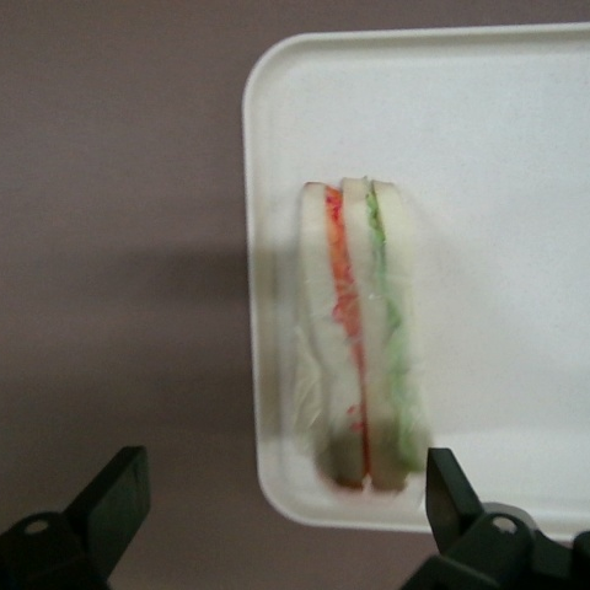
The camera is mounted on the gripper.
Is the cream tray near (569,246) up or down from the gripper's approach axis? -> up
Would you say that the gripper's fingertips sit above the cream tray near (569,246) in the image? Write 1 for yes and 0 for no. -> 0
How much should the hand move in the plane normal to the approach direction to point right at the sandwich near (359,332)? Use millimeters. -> 27 mm to the right, 31 mm up
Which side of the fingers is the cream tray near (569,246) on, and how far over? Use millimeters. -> 136 mm to the right
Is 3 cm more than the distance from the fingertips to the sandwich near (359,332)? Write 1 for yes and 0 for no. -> 0
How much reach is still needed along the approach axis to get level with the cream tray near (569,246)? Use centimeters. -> 8.8 cm
